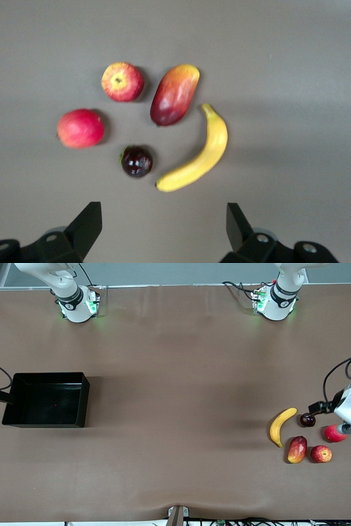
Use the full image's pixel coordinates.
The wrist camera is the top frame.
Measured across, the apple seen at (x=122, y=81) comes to 6.9 cm.
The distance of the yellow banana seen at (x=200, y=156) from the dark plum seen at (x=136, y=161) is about 11.6 cm.
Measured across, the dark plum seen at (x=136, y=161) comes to 5.8 cm.
